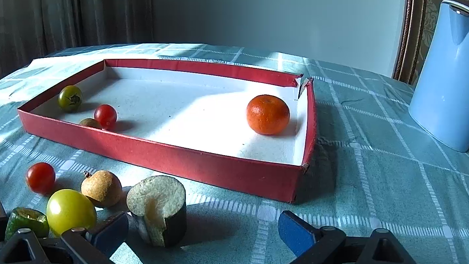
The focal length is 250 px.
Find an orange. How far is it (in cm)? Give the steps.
Location: (267, 111)
Edges: (246, 114), (289, 114)
Span in pixels = 289 − 246 = 43 px
True span ≈ 4.2 cm
Depth = focal length × true span / span in pixels = 250 × 4.2 / 43 = 24.4 cm
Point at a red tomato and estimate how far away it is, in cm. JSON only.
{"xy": [41, 174], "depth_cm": 17.1}
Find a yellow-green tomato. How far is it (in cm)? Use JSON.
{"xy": [68, 209], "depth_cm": 13.3}
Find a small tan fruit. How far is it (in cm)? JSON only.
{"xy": [103, 187], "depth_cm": 15.7}
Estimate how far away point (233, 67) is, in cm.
31.6
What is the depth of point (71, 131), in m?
0.208
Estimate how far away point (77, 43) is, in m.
0.899
